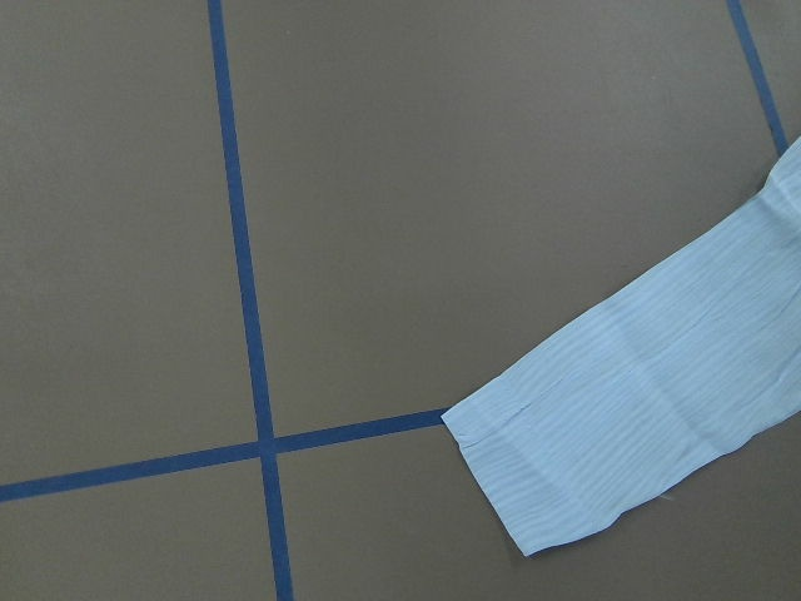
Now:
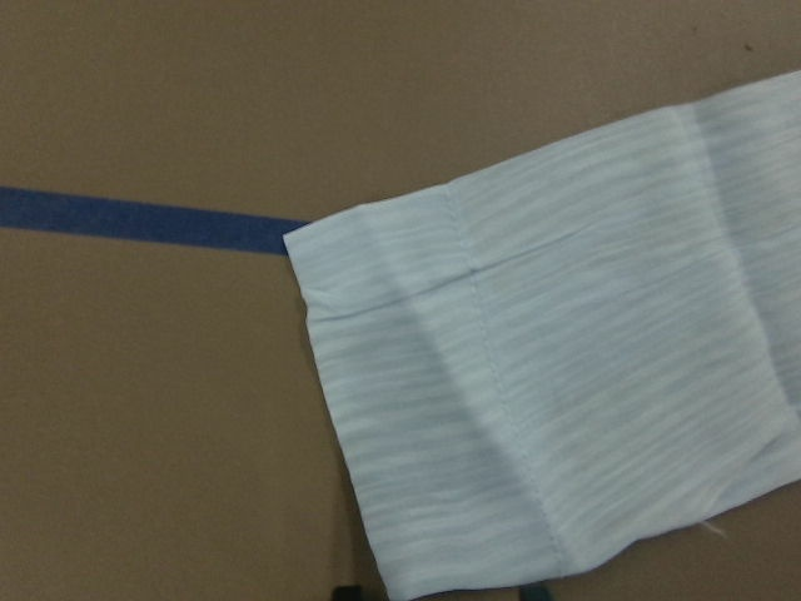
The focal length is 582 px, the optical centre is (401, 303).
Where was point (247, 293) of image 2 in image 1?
[433, 444]
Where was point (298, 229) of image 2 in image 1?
[446, 412]
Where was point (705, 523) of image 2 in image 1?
[661, 496]
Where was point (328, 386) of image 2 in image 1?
[475, 473]
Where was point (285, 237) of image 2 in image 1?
[442, 416]
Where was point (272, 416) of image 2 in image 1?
[456, 491]
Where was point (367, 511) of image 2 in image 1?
[505, 522]
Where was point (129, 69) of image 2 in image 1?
[366, 368]
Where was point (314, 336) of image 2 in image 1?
[464, 454]
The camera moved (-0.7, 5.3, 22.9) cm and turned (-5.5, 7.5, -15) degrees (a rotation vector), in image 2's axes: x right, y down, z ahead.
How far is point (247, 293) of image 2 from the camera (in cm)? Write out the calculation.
Match in image 1: (433, 444)
Lens distortion: small
Corrected for the turn = (433, 444) rotated by (5.5, -7.5, 15) degrees = (328, 381)
Parallax in y = 381 − 293 = 88 px
Pixels from centre = 381 − 303 = 78 px
Depth = (focal length × move down − pixels from centre × move ahead) / parallax = (582 × 5.3 − 78 × 22.9) / 88 = (3084.6 − 1786.2) / 88 = 1298.4 / 88 = 14.8 cm
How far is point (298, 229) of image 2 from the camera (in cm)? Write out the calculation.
Match in image 1: (446, 412)
Lens distortion: small
Corrected for the turn = (446, 412) rotated by (5.5, -7.5, 15) degrees = (348, 354)
Parallax in y = 354 − 229 = 125 px
Pixels from centre = 354 − 303 = 51 px
Depth = (focal length × move down − pixels from centre × move ahead) / parallax = (582 × 5.3 − 51 × 22.9) / 125 = (3084.6 − 1167.9) / 125 = 1916.7 / 125 = 15.3 cm
